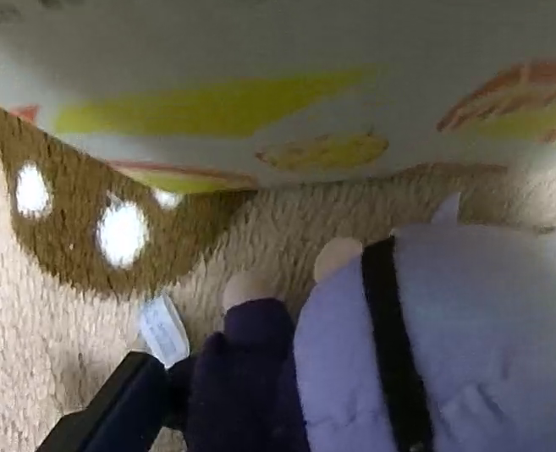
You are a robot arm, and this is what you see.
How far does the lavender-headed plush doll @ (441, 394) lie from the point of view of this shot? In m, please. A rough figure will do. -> Approximately 0.08 m.
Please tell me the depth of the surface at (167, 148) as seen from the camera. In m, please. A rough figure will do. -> Depth: 0.10 m.
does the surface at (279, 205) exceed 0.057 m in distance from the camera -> yes
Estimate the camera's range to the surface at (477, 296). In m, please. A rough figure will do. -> Approximately 0.08 m.
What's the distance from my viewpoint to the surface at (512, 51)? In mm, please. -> 60 mm, roughly.
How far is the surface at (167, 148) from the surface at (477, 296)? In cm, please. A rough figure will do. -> Around 6 cm.
